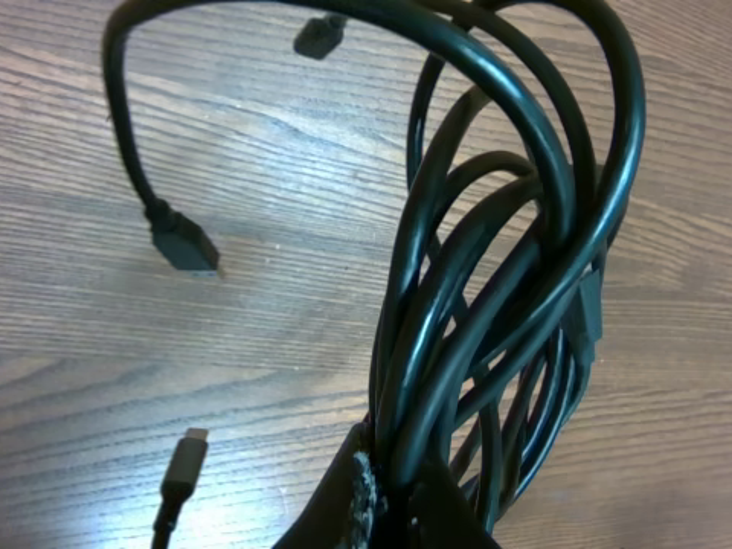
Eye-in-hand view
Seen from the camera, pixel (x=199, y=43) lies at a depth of 29.4 cm.
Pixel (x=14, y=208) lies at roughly 27.4 cm from the camera.
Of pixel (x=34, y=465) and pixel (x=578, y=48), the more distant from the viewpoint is pixel (x=578, y=48).
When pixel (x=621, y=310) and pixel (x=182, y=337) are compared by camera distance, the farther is pixel (x=621, y=310).
